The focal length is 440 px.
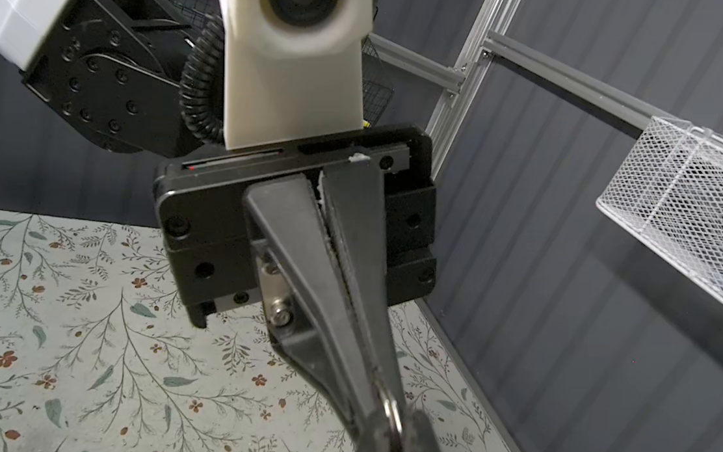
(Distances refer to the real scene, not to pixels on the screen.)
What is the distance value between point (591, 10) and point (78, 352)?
0.80 metres

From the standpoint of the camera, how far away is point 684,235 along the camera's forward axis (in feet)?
1.30

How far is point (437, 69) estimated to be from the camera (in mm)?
794

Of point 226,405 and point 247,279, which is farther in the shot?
point 226,405

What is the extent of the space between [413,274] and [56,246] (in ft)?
1.98

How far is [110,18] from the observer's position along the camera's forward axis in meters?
0.21

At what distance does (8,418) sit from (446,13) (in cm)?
77.6

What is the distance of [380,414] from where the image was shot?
0.09 m

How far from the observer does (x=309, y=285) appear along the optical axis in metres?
0.12

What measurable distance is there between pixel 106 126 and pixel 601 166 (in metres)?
0.60

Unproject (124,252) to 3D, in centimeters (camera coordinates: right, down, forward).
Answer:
(-33.1, 3.1, 65.9)

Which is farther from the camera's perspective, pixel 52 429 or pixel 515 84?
pixel 515 84

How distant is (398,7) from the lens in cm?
72.6

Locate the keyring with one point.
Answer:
(391, 419)

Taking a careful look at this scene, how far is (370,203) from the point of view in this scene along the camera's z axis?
0.14m

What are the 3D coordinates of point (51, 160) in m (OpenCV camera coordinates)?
(-0.450, -0.093, 0.680)

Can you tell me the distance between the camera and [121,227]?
0.70 m

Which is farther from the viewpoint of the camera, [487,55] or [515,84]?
[487,55]
